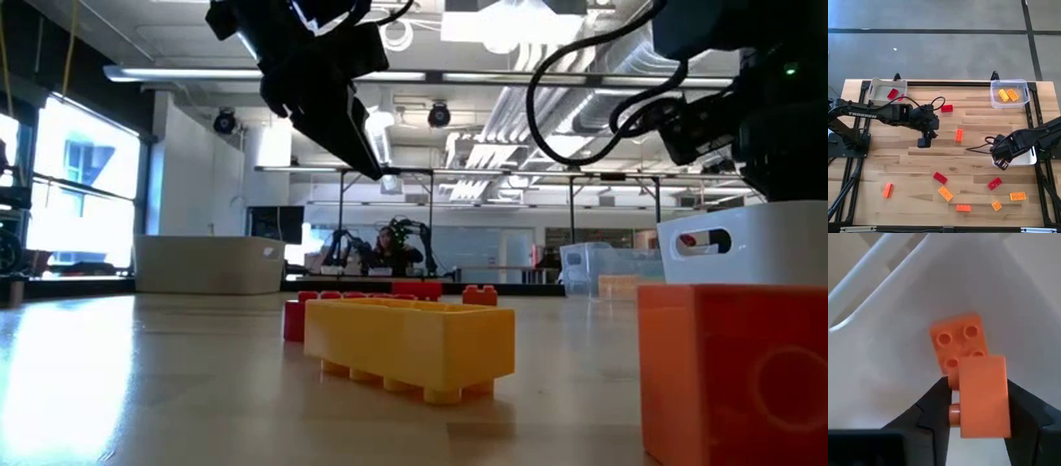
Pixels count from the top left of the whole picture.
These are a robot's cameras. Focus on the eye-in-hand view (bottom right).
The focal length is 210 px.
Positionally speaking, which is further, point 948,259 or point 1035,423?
point 948,259

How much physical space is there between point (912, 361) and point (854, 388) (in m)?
0.049

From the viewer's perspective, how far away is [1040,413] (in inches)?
2.59

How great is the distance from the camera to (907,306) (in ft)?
0.470

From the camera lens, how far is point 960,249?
133mm

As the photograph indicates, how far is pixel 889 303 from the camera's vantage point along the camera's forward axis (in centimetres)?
14.2

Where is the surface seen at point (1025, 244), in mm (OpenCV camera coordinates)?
(52, -68, 132)

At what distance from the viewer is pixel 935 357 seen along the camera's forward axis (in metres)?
0.153

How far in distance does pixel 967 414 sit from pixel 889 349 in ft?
0.292

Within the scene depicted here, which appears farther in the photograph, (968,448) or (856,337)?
(968,448)

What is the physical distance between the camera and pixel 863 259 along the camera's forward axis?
5.28 inches

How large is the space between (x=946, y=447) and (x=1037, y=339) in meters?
0.105

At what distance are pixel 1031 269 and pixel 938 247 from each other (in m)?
0.063

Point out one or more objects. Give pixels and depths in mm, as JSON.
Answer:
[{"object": "orange block", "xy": [984, 396], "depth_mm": 81}]

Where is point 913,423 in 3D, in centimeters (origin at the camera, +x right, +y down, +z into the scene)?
(-0.9, 2.2, 6.2)

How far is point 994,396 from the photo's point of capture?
0.264 feet

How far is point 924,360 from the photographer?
0.154 meters

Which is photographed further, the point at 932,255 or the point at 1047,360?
the point at 1047,360
